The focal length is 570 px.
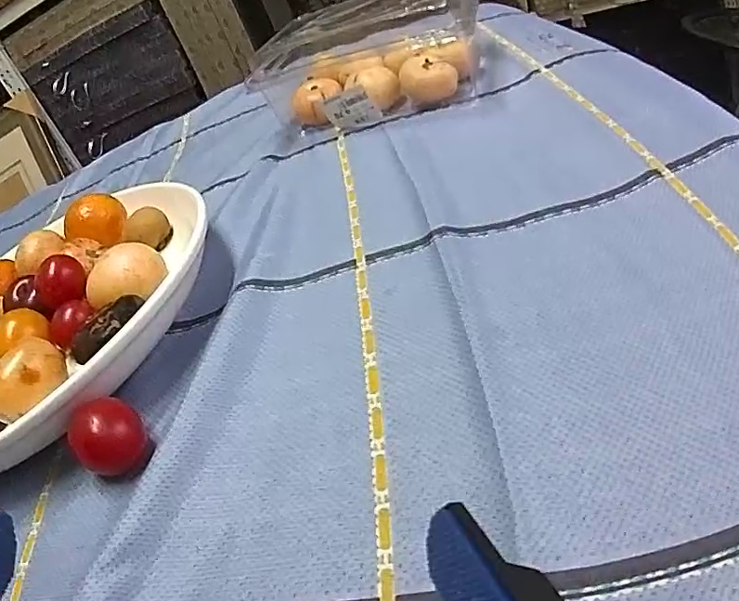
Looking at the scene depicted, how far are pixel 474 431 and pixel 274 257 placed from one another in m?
0.161

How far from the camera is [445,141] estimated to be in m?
0.343

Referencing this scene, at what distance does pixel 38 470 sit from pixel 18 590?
0.214 ft

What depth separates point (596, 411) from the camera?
6.67 inches

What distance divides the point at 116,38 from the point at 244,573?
137.6 centimetres

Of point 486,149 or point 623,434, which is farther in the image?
point 486,149

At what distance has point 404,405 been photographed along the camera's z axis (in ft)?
0.645

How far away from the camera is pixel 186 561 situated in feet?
0.552

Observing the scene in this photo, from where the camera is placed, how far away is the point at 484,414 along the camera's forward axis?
18.3 centimetres

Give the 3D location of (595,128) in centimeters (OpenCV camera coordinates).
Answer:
(13.1, -9.6, 29.5)

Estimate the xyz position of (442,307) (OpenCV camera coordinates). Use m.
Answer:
(0.029, 0.003, 0.229)

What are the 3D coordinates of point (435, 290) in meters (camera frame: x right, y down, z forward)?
(0.028, -0.004, 0.238)

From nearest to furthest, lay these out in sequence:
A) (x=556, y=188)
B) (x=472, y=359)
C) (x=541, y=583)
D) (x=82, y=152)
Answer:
(x=541, y=583)
(x=472, y=359)
(x=556, y=188)
(x=82, y=152)

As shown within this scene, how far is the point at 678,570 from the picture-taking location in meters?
0.122

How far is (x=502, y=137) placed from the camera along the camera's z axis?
1.063 feet

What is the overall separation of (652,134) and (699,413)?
17.4cm

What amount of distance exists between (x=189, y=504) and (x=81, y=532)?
0.169 ft

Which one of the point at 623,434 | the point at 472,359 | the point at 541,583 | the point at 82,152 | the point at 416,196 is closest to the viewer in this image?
the point at 541,583

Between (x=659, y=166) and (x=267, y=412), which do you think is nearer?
(x=267, y=412)

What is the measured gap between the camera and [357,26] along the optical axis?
38.1 centimetres

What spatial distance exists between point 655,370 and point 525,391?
46 mm

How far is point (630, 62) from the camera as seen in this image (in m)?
0.344

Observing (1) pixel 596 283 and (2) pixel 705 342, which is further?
(1) pixel 596 283
